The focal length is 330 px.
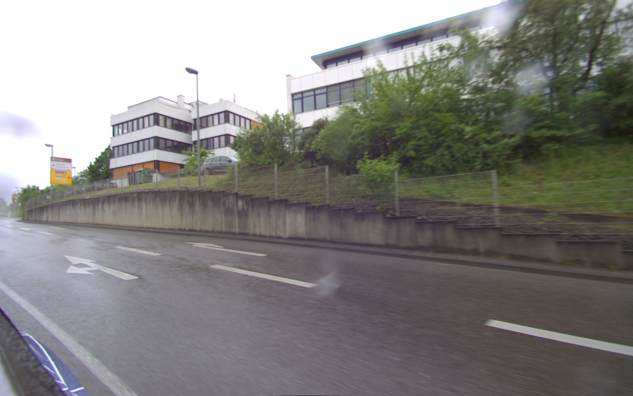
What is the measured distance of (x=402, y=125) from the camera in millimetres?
13137

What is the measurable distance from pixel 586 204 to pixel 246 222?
1079 cm

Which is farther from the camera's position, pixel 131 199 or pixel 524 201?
pixel 131 199

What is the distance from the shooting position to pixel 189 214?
16.3 meters

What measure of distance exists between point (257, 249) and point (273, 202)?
196 centimetres

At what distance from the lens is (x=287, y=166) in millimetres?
15671

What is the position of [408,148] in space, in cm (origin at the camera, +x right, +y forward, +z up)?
(360, 1222, 174)

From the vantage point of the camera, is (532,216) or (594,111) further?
(594,111)

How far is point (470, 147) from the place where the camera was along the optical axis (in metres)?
10.3

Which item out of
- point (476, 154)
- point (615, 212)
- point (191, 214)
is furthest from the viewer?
point (191, 214)

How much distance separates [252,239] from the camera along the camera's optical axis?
40.5 ft

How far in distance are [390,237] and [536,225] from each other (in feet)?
11.1

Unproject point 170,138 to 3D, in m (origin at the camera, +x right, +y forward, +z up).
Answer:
(-19.91, 46.48, 8.00)

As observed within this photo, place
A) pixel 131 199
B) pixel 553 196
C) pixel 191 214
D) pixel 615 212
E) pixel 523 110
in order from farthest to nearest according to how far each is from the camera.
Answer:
pixel 131 199 → pixel 191 214 → pixel 523 110 → pixel 553 196 → pixel 615 212

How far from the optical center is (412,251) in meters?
8.70

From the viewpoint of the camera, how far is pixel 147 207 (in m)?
19.3

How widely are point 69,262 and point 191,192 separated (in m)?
7.98

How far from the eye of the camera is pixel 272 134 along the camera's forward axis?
16.7 metres

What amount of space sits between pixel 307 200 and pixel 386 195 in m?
2.94

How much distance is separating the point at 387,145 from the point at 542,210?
22.1 feet

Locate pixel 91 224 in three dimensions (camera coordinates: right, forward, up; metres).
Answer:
(-16.86, 25.22, -2.06)

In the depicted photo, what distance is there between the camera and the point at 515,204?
27.1ft

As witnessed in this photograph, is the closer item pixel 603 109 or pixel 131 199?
pixel 603 109
